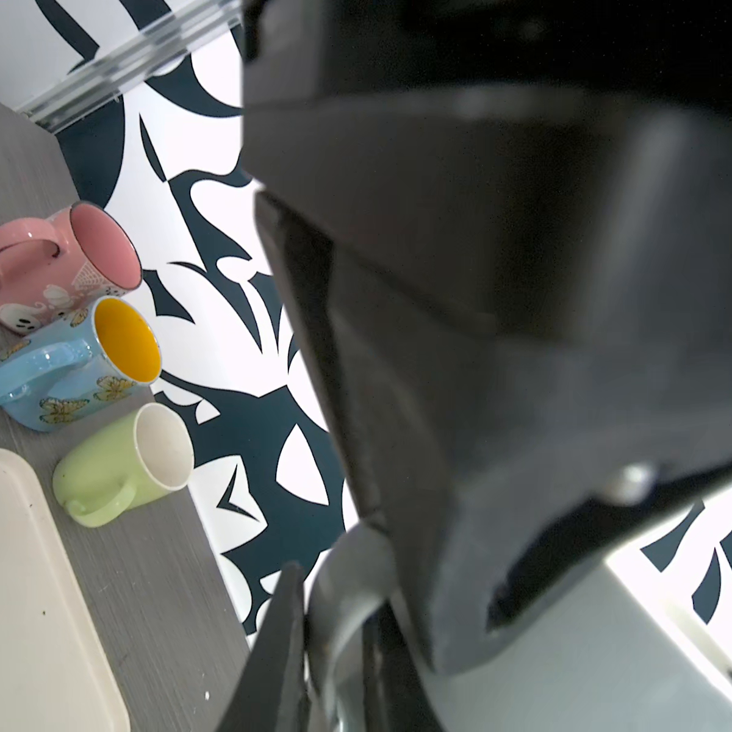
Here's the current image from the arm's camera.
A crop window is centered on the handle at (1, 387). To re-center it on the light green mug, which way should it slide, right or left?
Right.

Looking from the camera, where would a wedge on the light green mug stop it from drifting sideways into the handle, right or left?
Left.

